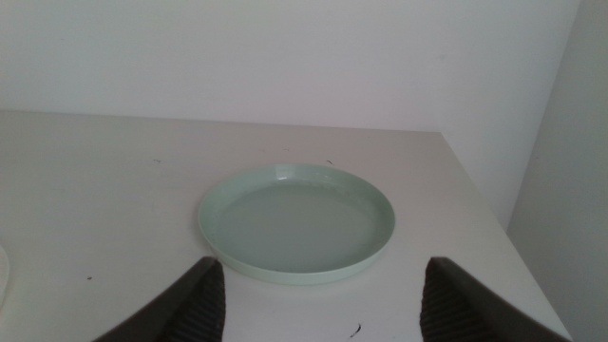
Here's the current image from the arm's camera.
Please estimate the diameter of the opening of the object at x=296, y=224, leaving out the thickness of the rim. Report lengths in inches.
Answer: 7.1
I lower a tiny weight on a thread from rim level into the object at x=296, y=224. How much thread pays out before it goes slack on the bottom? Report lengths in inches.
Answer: 0.7
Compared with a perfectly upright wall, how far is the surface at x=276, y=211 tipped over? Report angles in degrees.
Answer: 89
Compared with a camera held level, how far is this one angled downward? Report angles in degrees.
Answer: 28
